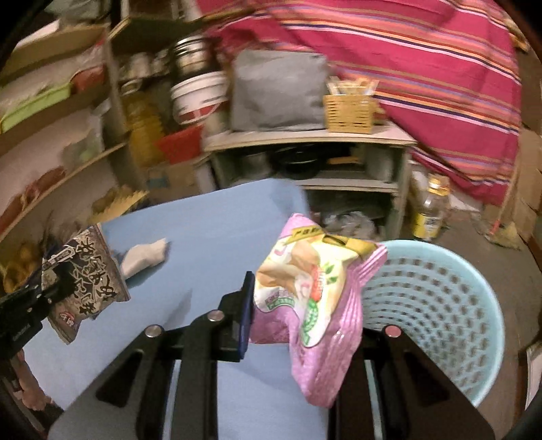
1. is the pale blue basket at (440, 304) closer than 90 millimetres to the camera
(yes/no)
no
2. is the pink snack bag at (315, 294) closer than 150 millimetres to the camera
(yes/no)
yes
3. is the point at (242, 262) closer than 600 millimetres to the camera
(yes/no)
yes
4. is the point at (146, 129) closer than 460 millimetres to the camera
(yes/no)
no
